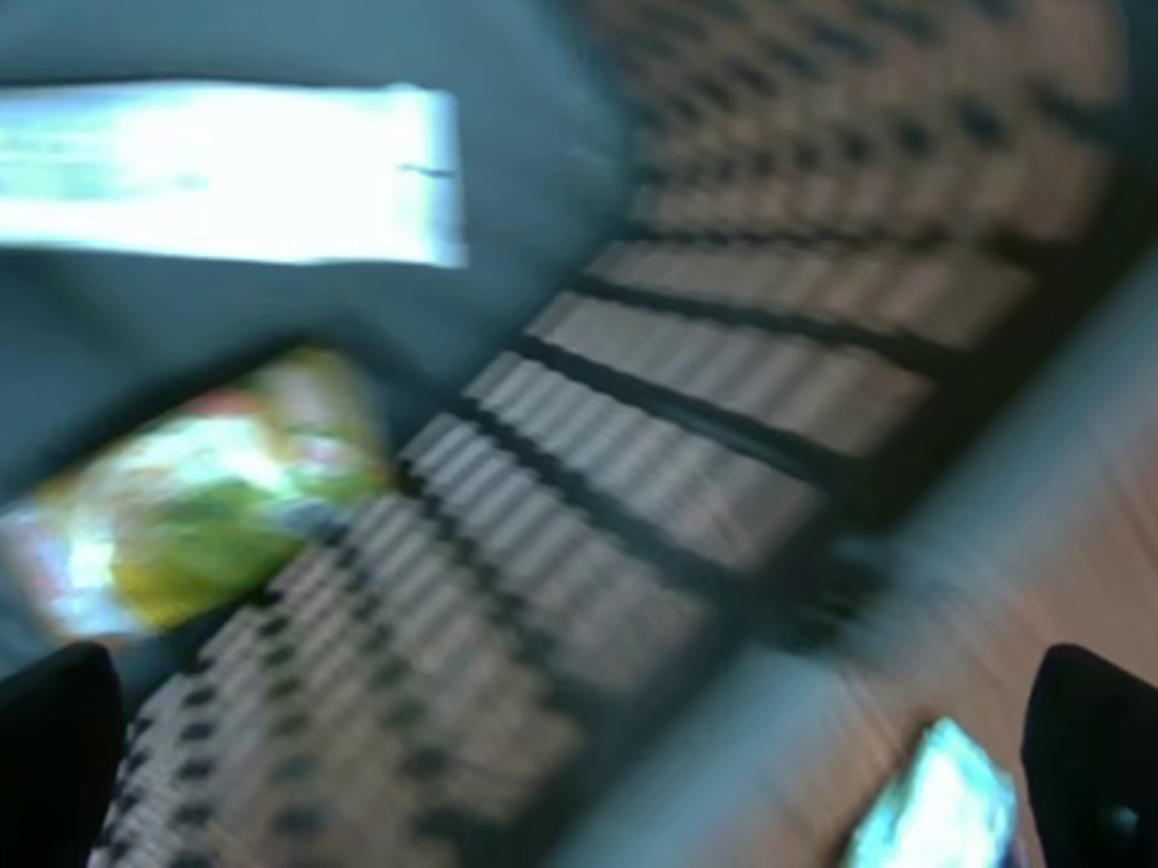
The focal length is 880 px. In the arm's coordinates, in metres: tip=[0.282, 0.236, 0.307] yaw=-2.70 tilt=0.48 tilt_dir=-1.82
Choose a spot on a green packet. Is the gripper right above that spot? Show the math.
Green packet: at (179, 517)
Spot straight below the gripper: (347, 412)
Offset right in the image ≈ -0.060 m
Offset up in the image ≈ -0.036 m
Image right, in the arm's axes = (cos(yaw), sin(yaw)) = (cos(-2.70), sin(-2.70)) = (-0.904, -0.427)
Image up, in the arm's axes = (-sin(yaw), cos(yaw)) = (0.427, -0.904)
Move = offset right × image right + offset up × image up = -0.060 × (-0.904, -0.427) + (-0.036) × (0.427, -0.904) = (0.039, 0.058) m
Target = tip + move = (0.282, 0.236) + (0.039, 0.058) = (0.321, 0.294) m
Length of the move = √(0.039² + 0.058²) = 0.070 m
Lined up (within 0.02 m)? 0.070 ≥ 0.02, so no
